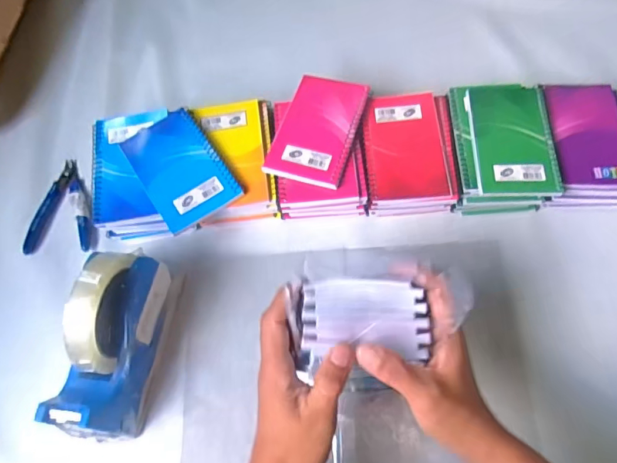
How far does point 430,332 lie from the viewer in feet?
1.087

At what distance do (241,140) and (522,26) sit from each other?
1.308 ft

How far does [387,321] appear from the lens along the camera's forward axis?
0.337 metres

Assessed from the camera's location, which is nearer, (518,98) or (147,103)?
(518,98)

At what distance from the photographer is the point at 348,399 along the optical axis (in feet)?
1.401

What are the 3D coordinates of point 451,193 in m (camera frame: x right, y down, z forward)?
(0.146, -0.038, 0.473)

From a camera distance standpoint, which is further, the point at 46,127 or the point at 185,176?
the point at 46,127

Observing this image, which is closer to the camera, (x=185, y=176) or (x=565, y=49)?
(x=185, y=176)

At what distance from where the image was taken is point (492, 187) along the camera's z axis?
1.524ft

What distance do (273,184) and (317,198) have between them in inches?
1.94

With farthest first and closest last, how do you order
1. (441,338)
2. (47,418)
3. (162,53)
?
1. (162,53)
2. (47,418)
3. (441,338)

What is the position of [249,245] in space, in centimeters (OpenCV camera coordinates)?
(-6.3, 1.5, 50.9)

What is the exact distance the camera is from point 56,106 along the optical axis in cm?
58.5

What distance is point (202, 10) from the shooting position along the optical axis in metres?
0.652

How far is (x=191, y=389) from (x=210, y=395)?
20 mm

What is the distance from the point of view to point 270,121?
519 mm

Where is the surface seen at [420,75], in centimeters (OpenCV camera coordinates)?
(13.9, -19.3, 57.8)

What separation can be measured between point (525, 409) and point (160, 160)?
43.4 cm

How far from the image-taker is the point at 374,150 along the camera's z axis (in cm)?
49.4

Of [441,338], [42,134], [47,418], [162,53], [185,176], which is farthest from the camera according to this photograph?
[162,53]

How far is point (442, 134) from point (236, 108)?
229 millimetres

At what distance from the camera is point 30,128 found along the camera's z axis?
1.887 feet

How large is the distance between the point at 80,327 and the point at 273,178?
225 mm
